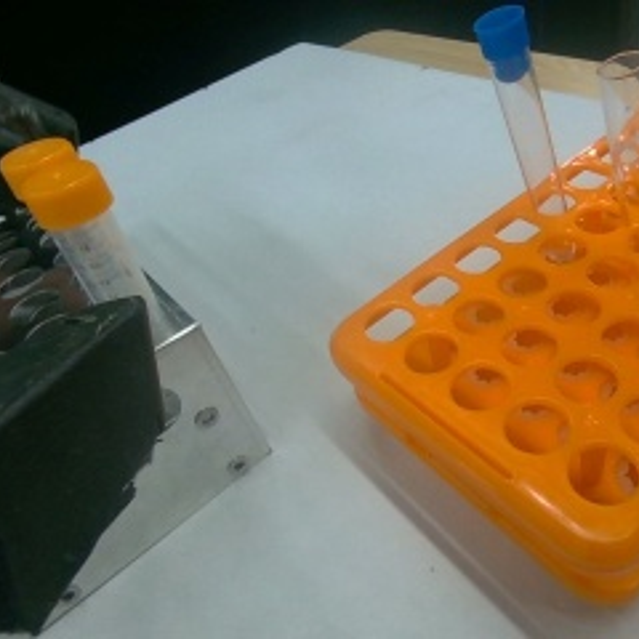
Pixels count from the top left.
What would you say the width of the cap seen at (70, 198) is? about 2.0cm
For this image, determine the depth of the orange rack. about 18.7cm
